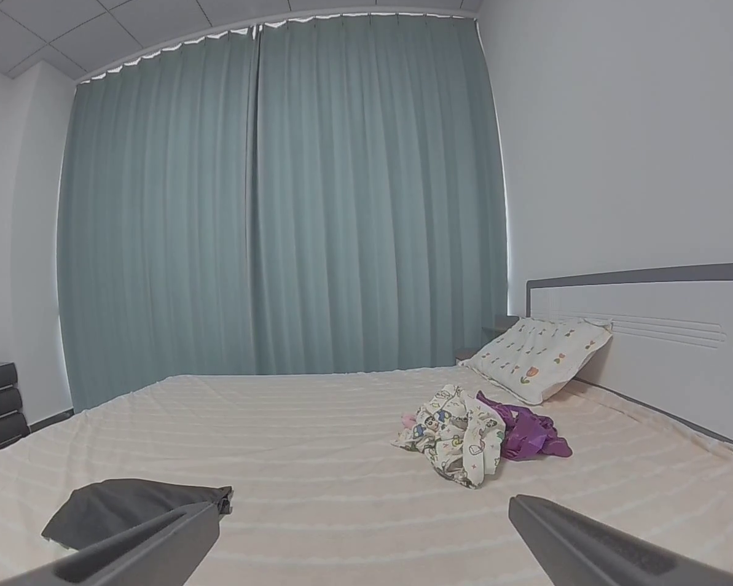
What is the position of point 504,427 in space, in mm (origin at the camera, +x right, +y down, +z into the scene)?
(317, 295, 648)

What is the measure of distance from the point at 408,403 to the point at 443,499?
0.565 meters

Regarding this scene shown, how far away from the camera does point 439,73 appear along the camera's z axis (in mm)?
2006

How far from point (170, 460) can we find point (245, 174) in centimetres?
180.8

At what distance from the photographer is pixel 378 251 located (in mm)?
1972

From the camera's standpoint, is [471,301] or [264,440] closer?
[264,440]

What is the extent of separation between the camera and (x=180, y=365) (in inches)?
76.38

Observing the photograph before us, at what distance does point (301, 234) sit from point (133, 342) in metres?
1.436

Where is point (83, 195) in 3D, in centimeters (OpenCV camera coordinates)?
(-216.9, -85.0, 194.3)

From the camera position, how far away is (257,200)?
6.498 feet

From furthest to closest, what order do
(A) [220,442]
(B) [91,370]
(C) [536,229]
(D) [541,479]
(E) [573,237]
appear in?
(B) [91,370], (C) [536,229], (E) [573,237], (A) [220,442], (D) [541,479]

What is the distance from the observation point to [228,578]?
298 millimetres

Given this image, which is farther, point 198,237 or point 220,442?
point 198,237

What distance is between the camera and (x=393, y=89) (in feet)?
6.576

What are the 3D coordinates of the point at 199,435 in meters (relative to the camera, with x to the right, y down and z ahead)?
(-0.487, 0.402, 0.793)

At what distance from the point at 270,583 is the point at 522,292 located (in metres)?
1.832

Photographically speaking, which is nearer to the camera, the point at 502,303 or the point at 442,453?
the point at 442,453

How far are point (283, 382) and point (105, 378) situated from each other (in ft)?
5.443

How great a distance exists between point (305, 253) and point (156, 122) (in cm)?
154.9

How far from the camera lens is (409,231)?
197.6cm

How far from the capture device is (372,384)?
1.371 m

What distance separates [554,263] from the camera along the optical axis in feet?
4.663

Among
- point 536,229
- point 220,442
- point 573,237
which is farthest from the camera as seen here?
point 536,229
